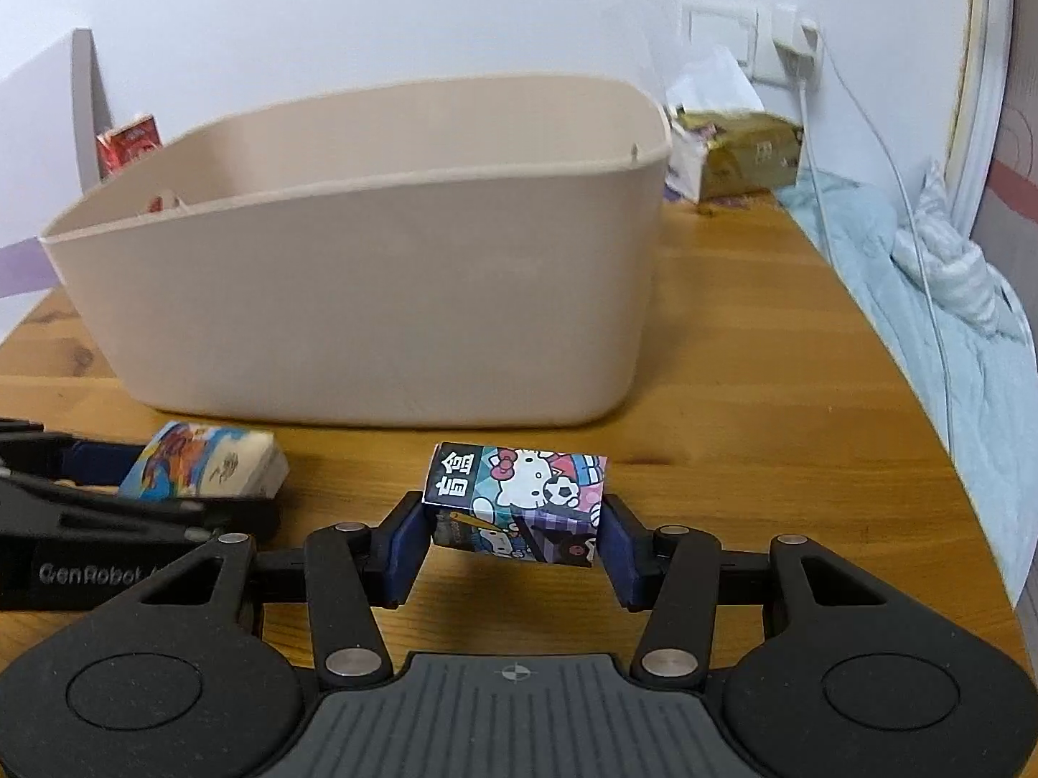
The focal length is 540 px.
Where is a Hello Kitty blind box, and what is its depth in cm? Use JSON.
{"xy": [525, 504], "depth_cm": 13.0}
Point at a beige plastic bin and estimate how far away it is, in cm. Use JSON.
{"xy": [418, 252], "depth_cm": 16.0}
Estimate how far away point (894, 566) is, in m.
0.163
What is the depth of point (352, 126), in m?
0.316
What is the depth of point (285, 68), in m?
0.522
